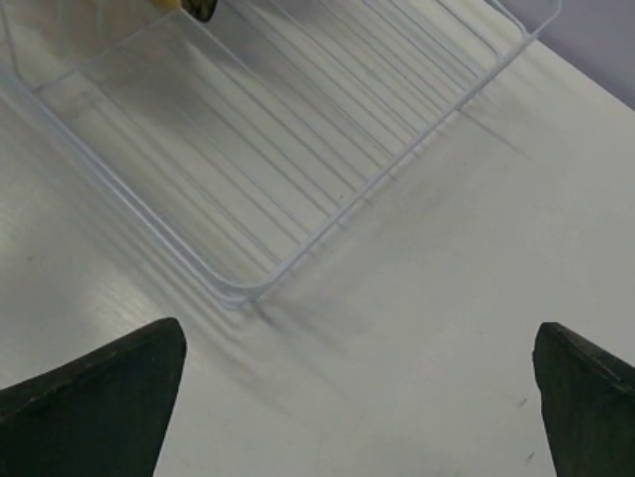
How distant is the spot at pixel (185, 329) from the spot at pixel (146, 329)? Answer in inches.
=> 10.2
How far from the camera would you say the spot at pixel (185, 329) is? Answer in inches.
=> 15.4
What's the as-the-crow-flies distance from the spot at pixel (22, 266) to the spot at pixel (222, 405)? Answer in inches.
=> 5.8
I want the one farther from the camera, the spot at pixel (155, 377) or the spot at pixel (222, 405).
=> spot at pixel (222, 405)
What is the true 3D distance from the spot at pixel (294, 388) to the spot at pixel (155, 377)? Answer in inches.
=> 10.2
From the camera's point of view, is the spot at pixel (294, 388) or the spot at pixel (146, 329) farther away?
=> spot at pixel (294, 388)
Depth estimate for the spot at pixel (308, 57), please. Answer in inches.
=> 19.2
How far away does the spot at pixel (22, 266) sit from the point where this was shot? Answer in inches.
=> 15.4
